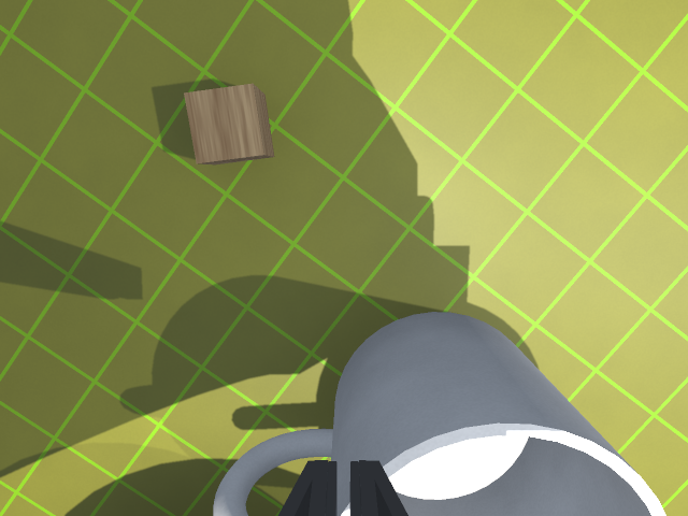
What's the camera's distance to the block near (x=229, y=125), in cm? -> roughly 16.2cm
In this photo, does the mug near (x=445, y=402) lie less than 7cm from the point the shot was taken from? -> no
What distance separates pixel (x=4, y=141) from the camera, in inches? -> roughly 7.3in
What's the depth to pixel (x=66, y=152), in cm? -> roughly 18.7cm
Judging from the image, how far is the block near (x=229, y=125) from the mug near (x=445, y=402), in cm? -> roughly 11.0cm
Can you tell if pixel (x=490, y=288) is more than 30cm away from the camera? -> no
